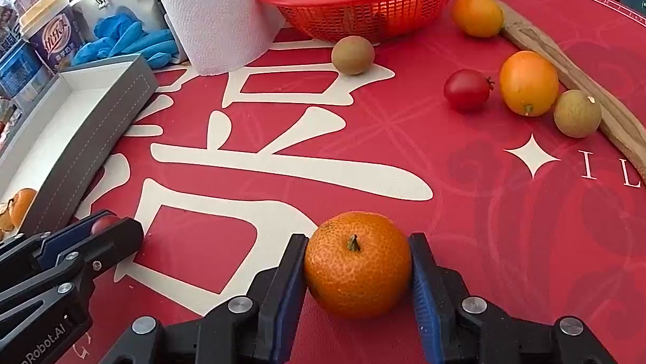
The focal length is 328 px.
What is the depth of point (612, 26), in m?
0.221
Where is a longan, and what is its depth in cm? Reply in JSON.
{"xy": [577, 114], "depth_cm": 13.6}
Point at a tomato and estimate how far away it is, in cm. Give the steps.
Location: (467, 90)
Endpoints: (444, 83), (489, 97)
Apparent size = √((489 - 444)² + (97 - 83)²) = 47 px
True size ≈ 2.4 cm
Distance = focal length · true size / apparent size = 328 · 2.4 / 47 = 16.7 cm
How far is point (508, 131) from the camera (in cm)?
15.9
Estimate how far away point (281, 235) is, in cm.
14.1
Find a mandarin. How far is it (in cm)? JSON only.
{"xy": [358, 264], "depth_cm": 9.3}
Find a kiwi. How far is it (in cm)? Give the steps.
Location: (352, 55)
Endpoints: (331, 56), (374, 56)
Apparent size = 374 - 331 = 43 px
True size ≈ 2.6 cm
Distance = focal length · true size / apparent size = 328 · 2.6 / 43 = 19.8 cm
